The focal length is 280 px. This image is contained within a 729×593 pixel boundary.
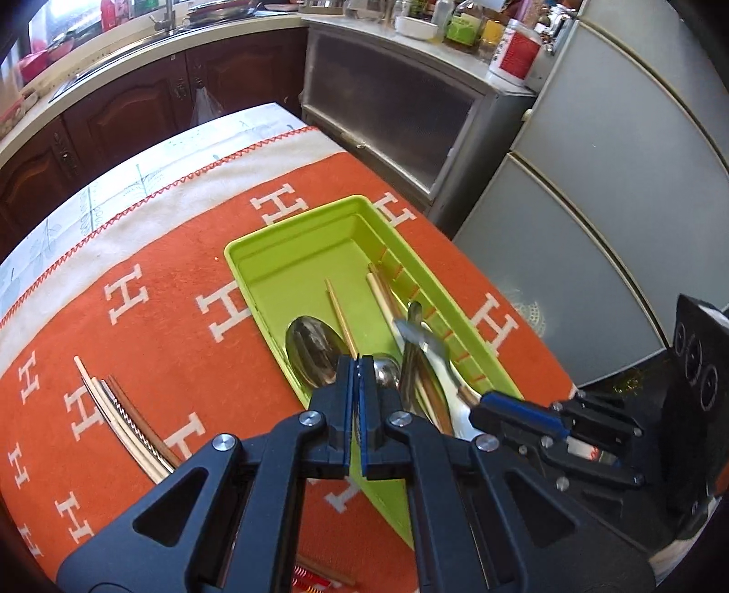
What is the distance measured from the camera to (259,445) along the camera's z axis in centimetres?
6.7

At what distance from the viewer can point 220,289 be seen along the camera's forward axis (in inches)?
8.12

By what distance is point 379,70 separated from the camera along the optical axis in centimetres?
52.4

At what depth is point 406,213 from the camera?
279 mm

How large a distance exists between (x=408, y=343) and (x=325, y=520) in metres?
0.139

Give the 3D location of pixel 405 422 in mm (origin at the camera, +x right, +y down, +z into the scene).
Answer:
(14, 40, 75)

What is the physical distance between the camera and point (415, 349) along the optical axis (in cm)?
18.7

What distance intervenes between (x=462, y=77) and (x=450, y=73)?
30 mm

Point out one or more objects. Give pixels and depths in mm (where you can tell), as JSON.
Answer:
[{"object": "fridge", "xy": [615, 183]}, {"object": "green utensil tray", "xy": [274, 256], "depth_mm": 207}, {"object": "grey cabinet", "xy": [387, 110], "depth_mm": 585}]

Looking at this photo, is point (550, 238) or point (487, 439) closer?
point (487, 439)

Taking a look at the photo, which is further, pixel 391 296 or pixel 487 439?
pixel 391 296

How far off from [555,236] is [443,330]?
0.439 meters

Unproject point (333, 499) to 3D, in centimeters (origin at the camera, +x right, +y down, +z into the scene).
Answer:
(-1.6, 14.0, 14.6)

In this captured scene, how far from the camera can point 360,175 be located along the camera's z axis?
299mm

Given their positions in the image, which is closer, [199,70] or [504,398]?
[504,398]

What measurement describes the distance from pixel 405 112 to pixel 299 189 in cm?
44.9

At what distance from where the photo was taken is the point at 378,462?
6.4 cm

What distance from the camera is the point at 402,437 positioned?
7.2cm
